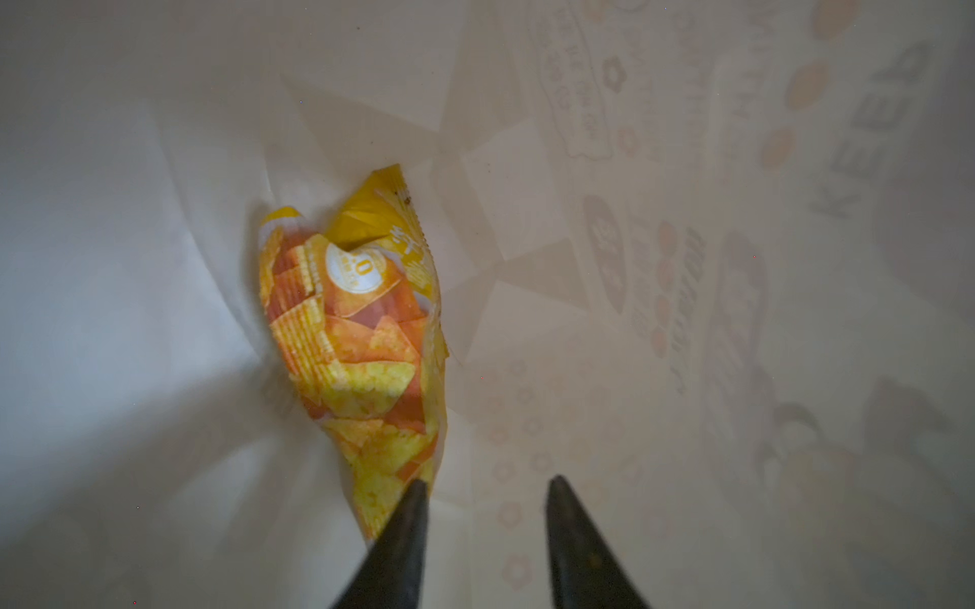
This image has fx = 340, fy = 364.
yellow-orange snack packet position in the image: <354, 338>
